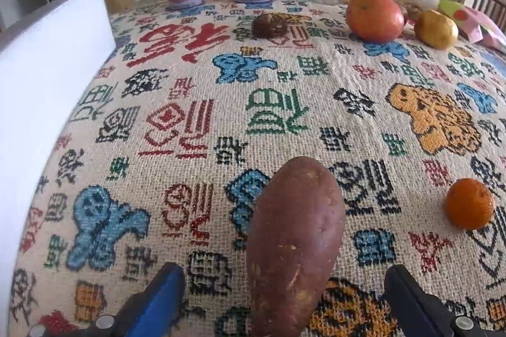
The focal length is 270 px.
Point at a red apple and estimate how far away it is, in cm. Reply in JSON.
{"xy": [375, 16], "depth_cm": 23.4}
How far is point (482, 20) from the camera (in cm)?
33.2
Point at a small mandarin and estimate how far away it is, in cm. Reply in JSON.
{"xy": [469, 203], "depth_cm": 12.7}
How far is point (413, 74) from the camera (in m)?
0.241
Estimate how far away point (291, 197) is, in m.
0.100
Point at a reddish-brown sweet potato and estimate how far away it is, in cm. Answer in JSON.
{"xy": [295, 252], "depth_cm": 8.9}
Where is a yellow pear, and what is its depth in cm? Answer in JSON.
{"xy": [436, 29], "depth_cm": 27.0}
